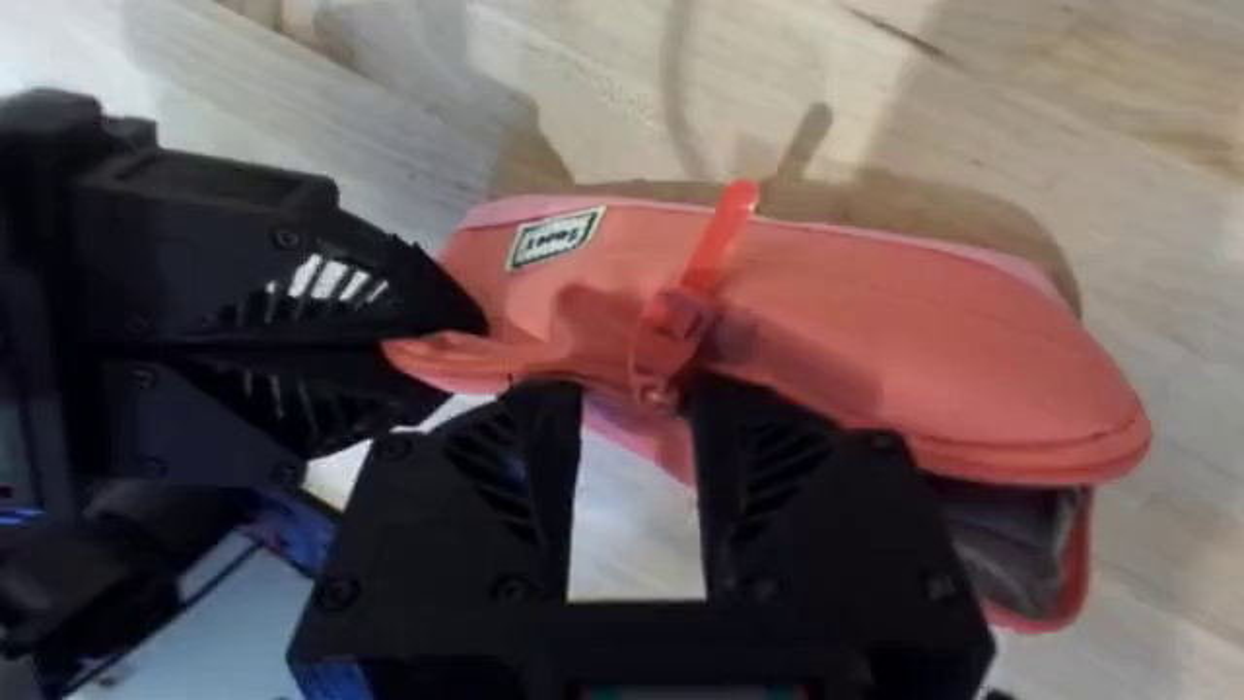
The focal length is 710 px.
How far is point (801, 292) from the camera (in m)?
0.206
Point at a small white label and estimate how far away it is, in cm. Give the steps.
Pixel: (551, 236)
Opposite edges: (511, 249), (602, 219)
Apparent span = sqrt((602 - 511)^2 + (249 - 219)^2) = 96 px
Real span ≈ 3.3 cm
Depth = focal length * real span / apparent span = 710 * 3.3 / 96 = 24.4 cm
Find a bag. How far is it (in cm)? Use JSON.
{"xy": [914, 333], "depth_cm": 19.8}
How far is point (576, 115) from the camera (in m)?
0.251
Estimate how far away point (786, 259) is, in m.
0.214
